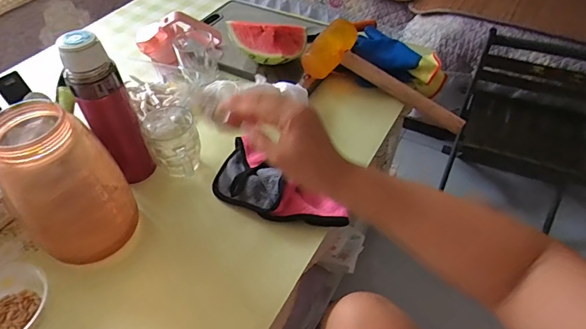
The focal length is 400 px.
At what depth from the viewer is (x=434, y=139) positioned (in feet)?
4.602

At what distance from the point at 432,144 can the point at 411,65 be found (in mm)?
752

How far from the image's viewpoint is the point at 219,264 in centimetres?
53.2

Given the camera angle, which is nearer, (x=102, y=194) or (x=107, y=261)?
(x=102, y=194)

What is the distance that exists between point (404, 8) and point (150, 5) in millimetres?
711

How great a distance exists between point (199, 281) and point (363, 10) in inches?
40.39

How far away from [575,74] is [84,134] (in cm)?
116.3

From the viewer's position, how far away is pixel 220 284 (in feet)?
1.699

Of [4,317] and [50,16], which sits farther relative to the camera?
[50,16]

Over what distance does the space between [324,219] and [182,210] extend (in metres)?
0.210

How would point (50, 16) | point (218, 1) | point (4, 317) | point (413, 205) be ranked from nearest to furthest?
point (413, 205) → point (4, 317) → point (218, 1) → point (50, 16)

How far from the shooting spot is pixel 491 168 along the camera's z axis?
134.1cm

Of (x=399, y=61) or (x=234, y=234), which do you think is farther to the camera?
(x=399, y=61)

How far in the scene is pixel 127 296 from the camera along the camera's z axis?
506 mm

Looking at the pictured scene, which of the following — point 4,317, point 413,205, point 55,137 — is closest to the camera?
point 413,205

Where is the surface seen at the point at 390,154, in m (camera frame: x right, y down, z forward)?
(0.246, -0.024, 1.005)

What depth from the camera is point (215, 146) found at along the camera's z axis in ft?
2.180

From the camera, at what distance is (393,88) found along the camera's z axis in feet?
2.444

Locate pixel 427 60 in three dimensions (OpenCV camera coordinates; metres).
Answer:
(0.259, -0.201, 0.765)

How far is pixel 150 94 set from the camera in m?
0.738

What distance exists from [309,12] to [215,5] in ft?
1.342

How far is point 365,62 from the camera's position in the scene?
29.58 inches

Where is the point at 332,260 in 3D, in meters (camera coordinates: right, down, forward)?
(0.087, 0.212, 0.880)
